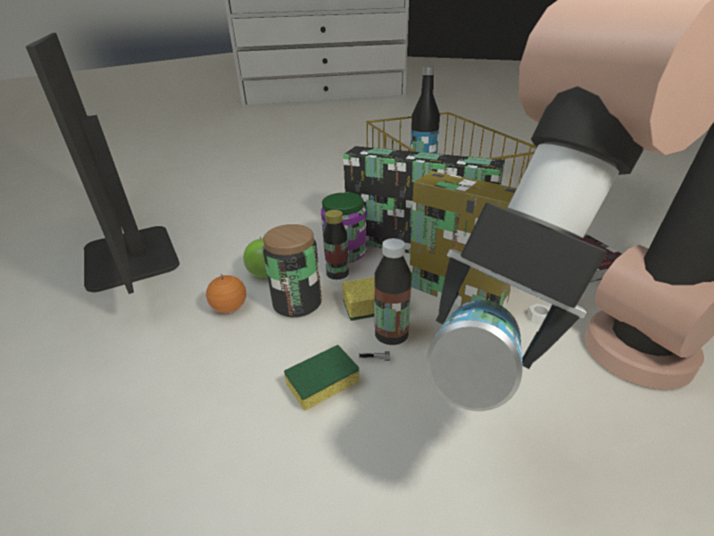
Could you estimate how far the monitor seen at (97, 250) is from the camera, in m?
0.86 m, roughly.
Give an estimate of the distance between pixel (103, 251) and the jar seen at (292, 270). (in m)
Just about 0.51 m.
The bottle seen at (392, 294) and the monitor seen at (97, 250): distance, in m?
That's roughly 0.68 m.
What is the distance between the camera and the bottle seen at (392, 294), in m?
0.56 m from the camera.
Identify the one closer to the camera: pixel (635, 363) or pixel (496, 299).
Pixel (635, 363) is closer to the camera.
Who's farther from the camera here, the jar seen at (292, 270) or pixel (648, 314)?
My answer is the jar seen at (292, 270).
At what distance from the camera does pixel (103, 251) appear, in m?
Estimated at 0.86 m.
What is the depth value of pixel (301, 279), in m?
Approximately 0.63 m.
